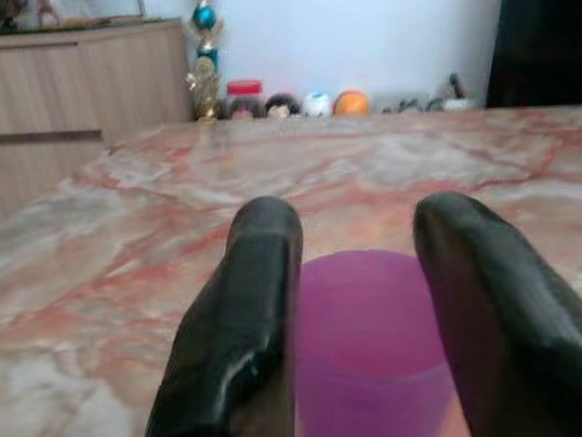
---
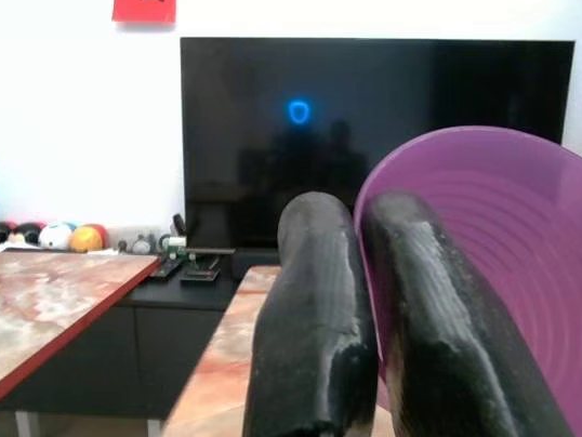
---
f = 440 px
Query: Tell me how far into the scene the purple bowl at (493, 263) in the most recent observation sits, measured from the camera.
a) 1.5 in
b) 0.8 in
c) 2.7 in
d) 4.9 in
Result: d
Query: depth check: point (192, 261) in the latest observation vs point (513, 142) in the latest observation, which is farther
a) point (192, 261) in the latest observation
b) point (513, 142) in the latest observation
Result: a
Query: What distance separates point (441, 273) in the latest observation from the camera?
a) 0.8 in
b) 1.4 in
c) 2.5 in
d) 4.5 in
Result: c
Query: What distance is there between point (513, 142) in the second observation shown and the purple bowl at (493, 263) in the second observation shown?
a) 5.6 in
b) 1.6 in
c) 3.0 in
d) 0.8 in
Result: b
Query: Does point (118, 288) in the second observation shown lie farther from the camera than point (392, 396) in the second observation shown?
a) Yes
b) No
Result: a
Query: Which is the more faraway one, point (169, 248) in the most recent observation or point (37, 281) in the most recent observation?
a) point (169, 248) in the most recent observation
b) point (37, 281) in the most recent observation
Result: a
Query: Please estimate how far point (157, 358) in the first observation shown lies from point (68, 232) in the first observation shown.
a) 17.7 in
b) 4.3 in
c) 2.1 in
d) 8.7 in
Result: d
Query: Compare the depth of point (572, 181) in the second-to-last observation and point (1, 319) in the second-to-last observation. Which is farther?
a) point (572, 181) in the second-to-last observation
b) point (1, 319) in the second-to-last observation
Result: a
